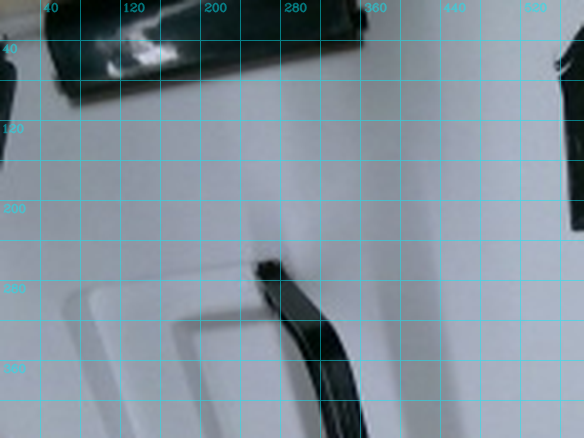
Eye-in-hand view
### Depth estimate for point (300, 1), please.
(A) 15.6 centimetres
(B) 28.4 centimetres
A

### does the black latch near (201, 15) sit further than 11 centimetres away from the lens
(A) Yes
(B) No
A

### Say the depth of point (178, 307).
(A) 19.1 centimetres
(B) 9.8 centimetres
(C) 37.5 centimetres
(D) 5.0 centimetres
A

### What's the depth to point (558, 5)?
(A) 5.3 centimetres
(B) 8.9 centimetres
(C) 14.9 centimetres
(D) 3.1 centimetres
C

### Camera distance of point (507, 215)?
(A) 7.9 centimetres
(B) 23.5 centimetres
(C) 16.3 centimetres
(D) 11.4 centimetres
C

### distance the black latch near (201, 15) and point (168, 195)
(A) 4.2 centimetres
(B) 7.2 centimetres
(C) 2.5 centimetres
A

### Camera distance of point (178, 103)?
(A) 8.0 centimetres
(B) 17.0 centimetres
B

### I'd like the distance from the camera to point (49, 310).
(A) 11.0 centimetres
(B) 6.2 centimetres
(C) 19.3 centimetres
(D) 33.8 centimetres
C

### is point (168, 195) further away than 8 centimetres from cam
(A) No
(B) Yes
B

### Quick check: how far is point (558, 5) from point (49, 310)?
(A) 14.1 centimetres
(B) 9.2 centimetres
A

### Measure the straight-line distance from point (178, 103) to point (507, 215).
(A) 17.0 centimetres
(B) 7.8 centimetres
B

